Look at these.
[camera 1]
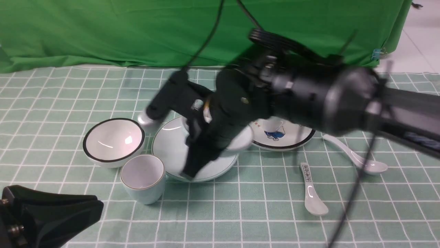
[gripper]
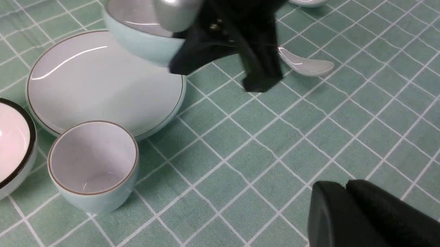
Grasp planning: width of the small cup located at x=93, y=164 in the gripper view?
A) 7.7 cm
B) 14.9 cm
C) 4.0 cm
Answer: A) 7.7 cm
